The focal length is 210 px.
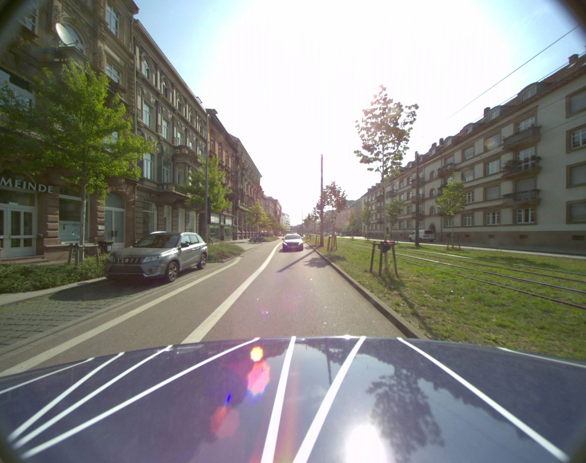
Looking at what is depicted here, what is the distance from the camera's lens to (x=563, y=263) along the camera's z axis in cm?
1001

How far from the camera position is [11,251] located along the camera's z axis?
339 inches

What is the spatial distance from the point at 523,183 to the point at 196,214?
118ft

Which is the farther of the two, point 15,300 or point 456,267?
point 456,267

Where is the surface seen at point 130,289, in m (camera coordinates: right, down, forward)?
(-4.98, 1.69, 6.26)

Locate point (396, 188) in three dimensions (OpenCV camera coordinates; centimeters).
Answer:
(2531, -1123, 5097)

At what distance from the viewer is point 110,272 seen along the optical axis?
5.80 meters

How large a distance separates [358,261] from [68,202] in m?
17.0

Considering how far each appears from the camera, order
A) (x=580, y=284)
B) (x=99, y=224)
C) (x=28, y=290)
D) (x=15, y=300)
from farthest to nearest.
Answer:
(x=99, y=224) → (x=580, y=284) → (x=28, y=290) → (x=15, y=300)

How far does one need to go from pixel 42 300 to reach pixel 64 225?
334 inches

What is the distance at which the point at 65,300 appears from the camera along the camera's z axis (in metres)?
5.19

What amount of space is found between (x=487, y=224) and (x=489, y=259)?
19.7 meters

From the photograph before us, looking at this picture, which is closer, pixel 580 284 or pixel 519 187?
pixel 580 284

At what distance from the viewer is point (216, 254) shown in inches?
487

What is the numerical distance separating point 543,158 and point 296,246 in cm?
2580

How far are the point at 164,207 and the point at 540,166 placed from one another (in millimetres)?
36364

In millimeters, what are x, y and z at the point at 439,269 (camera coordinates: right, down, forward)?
(6600, 1597, 9318)

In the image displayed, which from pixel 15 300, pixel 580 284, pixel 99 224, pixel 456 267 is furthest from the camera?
pixel 99 224

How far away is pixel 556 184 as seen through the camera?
1909cm

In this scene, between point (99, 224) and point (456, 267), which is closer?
point (456, 267)

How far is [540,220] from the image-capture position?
20391 millimetres

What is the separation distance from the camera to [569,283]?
663cm

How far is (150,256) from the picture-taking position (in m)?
6.20
